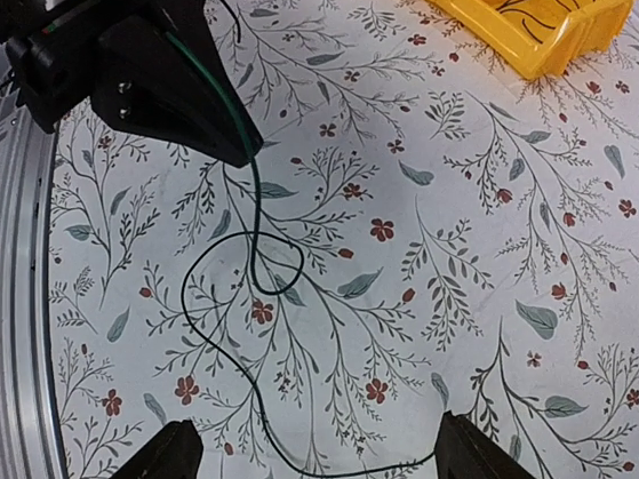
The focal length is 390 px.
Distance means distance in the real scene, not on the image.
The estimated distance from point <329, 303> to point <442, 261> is 7.8 centimeters.
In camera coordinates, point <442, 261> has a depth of 24.5 centimeters.
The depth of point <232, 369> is 23.6 centimeters.
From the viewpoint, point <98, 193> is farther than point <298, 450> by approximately 9.4 centimeters.
